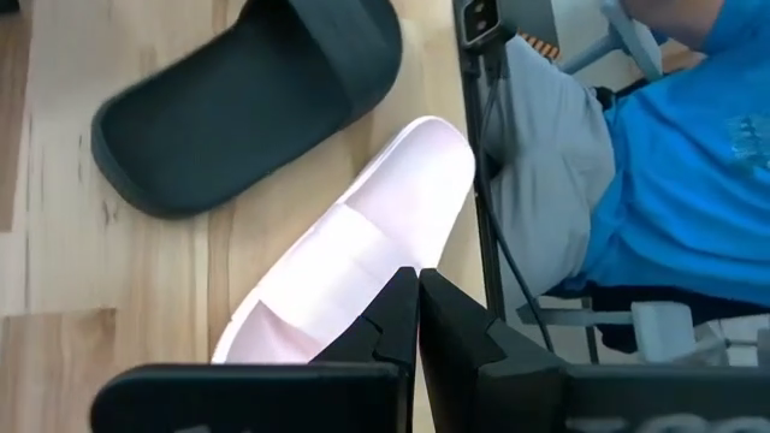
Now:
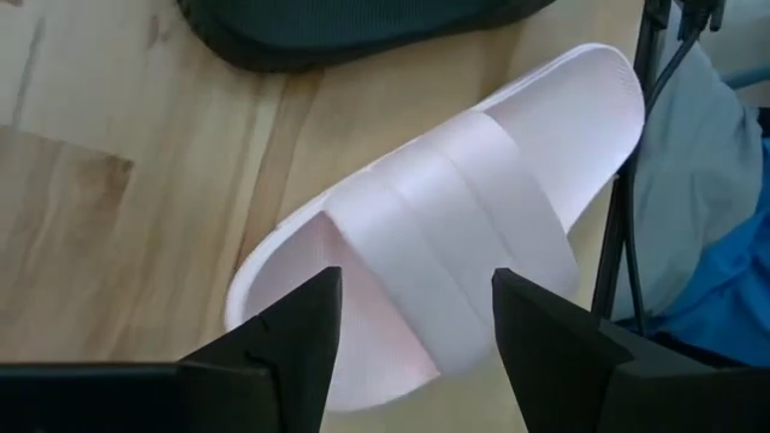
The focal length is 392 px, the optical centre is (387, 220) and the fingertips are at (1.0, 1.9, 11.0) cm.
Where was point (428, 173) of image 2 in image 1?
[321, 259]
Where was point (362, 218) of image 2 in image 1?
[287, 297]
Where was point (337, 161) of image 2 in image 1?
[262, 256]
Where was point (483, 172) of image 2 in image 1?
[358, 248]
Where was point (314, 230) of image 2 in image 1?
[258, 311]
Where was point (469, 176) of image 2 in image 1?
[350, 253]
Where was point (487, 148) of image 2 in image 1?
[355, 232]
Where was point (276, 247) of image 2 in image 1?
[234, 332]
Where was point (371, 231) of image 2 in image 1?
[296, 309]
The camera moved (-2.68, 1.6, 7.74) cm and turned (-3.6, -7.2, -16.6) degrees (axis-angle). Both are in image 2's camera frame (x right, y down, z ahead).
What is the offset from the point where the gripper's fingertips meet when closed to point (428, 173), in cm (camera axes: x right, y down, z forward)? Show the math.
Match in image 1: (321, 259)
Lens distortion: small
Corrected for the turn = (321, 259) rotated by (3.6, 7.2, 16.6) degrees = (366, 221)
Shift in x = 366 - 428 = -62 px
Pixels from centre = 366 - 387 = -21 px
Depth = (focal length * move right - pixels from centre * move ahead) / shift = (392 * (-2.68) - (-21) * 7.74) / (-62) = (-1050.56 - (-162.54)) / (-62) = -888.02 / (-62) = 14.3 cm
Right of the camera = (x - centre x) * depth / focal length = (428 - 387) * 14.3 / 392 = 1.5 cm
Down from the camera = (y - centre y) * depth / focal length = (173 - 220) * 14.3 / 392 = -1.7 cm
From the fingertips = (right, down, depth) - fingertips = (1.5, -1.7, 14.3) - (1.0, 1.9, 11.0) = (0.5, -3.6, 3.3) cm
Between the fingers? no
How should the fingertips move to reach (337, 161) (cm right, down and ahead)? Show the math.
Match in image 1: (262, 256)
Lens distortion: small
Corrected for the turn = (262, 256) rotated by (3.6, 7.2, 16.6) degrees = (313, 202)
Shift in y = 202 - 161 = 41 px
Pixels from centre = 202 - 220 = -18 px
Depth = (focal length * move down - pixels from centre * move ahead) / shift = (392 * 1.6 - (-18) * 7.74) / 41 = (627.2 - (-139.32)) / 41 = 766.52 / 41 = 18.7 cm
Right of the camera = (x - centre x) * depth / focal length = (337 - 387) * 18.7 / 392 = -2.4 cm
Down from the camera = (y - centre y) * depth / focal length = (161 - 220) * 18.7 / 392 = -2.8 cm
From the fingertips = (right, down, depth) - fingertips = (-2.4, -2.8, 18.7) - (1.0, 1.9, 11.0) = (-3.4, -4.7, 7.7) cm
Between the fingers? no
